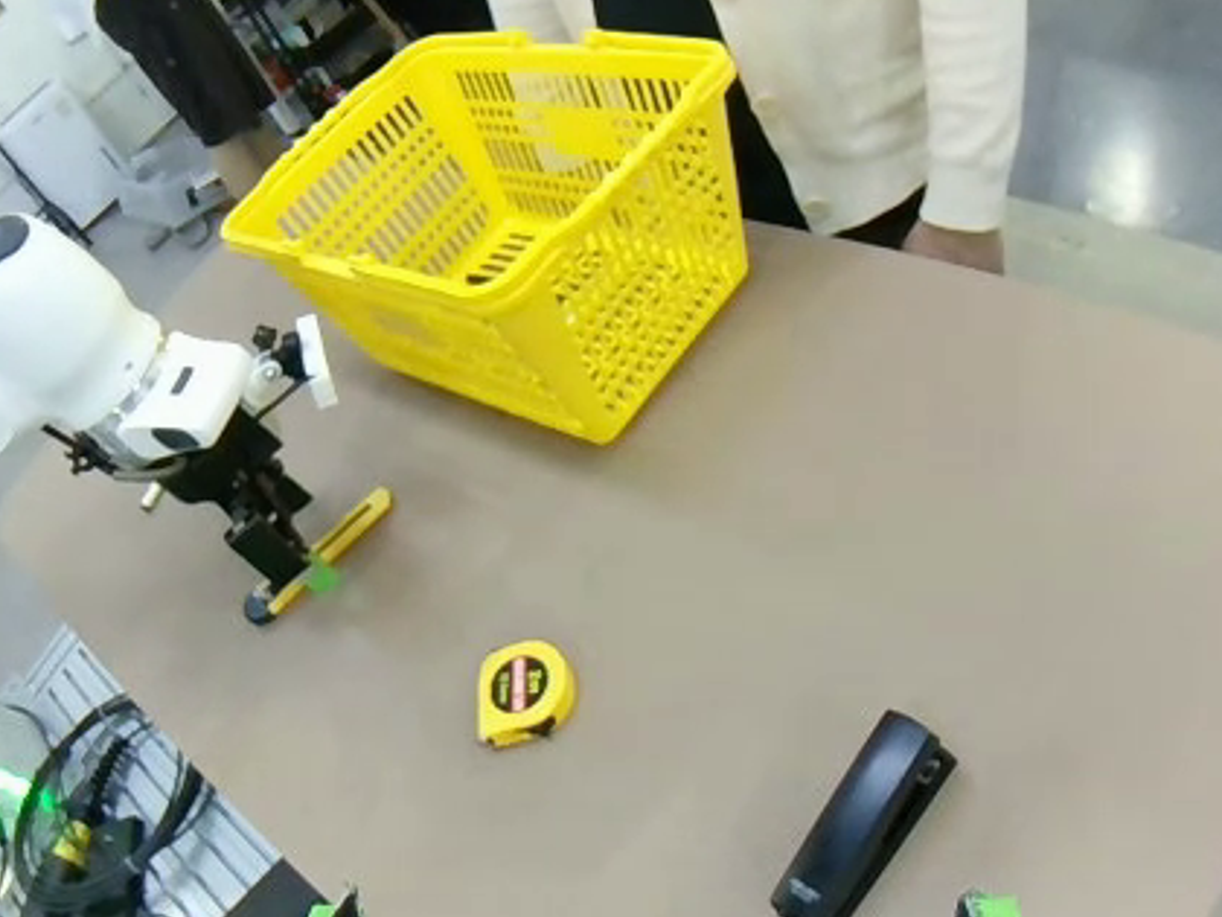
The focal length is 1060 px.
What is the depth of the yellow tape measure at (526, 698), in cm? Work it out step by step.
Real size ~ 6.2 cm
Edge pixels: (526, 641), (526, 740)
Apparent size = 740 - 641 = 99 px
Distance = focal length * real size / apparent size = 1060 * 6.2 / 99 = 66.4 cm
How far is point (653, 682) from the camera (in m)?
0.625
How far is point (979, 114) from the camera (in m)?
0.727
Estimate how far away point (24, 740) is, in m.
0.984
